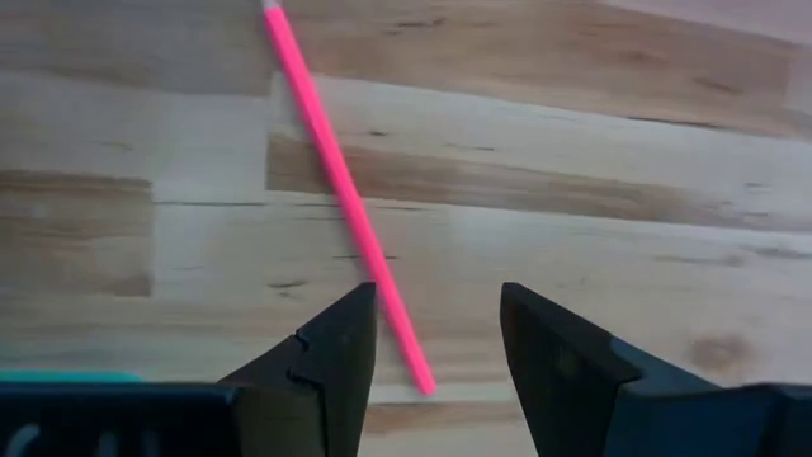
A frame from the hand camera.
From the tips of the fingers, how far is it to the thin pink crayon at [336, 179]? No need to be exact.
74 millimetres
